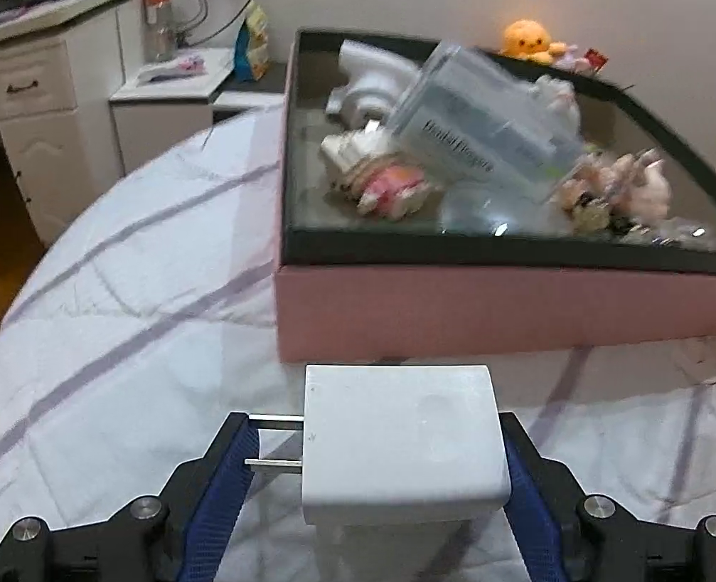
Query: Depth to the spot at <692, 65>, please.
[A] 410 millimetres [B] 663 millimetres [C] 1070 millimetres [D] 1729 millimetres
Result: [C]
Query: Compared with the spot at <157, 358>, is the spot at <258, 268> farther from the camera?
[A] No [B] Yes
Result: [B]
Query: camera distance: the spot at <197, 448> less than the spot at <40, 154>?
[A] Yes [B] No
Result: [A]
